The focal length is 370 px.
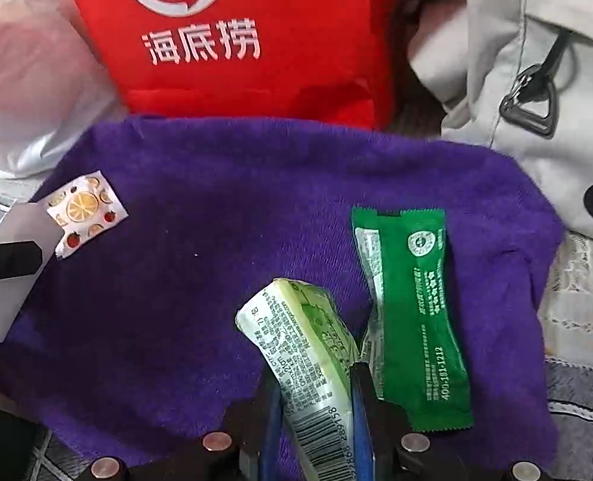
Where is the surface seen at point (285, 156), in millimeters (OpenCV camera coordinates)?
(-7, -54, 232)

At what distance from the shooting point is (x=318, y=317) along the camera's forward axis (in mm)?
111

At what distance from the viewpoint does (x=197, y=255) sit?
215 mm

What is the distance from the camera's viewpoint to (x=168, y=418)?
6.15 inches

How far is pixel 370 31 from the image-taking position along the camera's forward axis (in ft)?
0.575

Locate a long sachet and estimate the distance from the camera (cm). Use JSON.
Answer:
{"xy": [419, 315], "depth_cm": 16.5}

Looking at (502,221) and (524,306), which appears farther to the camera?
(502,221)

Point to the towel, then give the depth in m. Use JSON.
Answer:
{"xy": [190, 291], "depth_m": 0.200}

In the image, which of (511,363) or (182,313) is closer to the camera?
(511,363)

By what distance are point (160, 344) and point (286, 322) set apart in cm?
11.1

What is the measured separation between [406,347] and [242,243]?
11.1cm

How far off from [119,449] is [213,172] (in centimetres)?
18.5

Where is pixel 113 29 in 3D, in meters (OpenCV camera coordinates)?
(-0.139, -0.163, 0.219)

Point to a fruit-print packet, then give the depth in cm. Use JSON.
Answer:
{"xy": [86, 211], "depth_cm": 24.5}

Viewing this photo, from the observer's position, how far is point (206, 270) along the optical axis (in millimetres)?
208

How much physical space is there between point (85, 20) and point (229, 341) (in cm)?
27.1

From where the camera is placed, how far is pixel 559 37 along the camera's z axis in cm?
12.9

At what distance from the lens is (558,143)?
0.155 metres

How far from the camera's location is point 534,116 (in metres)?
0.159

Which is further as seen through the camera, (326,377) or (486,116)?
(486,116)
